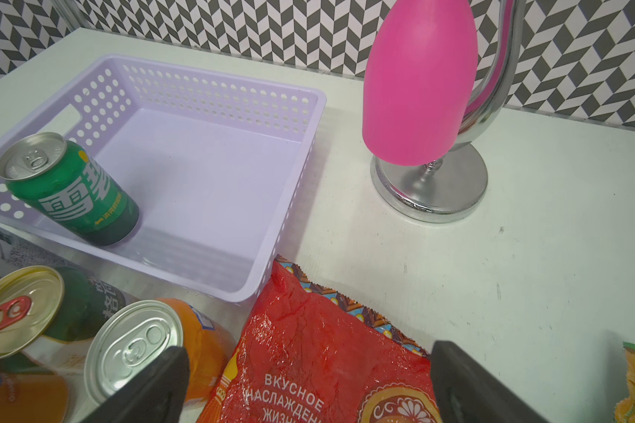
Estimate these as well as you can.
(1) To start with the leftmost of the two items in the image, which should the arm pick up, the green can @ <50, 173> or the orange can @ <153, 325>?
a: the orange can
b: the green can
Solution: b: the green can
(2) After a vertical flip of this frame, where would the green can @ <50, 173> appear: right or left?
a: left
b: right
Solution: a: left
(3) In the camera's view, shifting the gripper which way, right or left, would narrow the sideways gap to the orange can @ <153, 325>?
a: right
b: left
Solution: b: left
